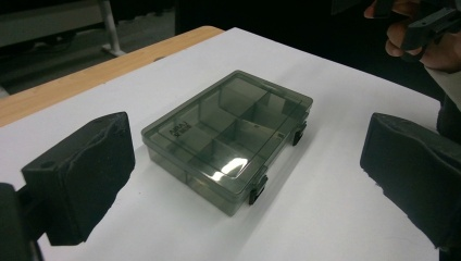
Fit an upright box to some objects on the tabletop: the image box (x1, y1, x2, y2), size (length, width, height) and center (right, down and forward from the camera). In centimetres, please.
1. green transparent plastic box: [141, 71, 312, 216], [19.6, 14.2, 5.0], [0.8, 0.0, 31.2] cm

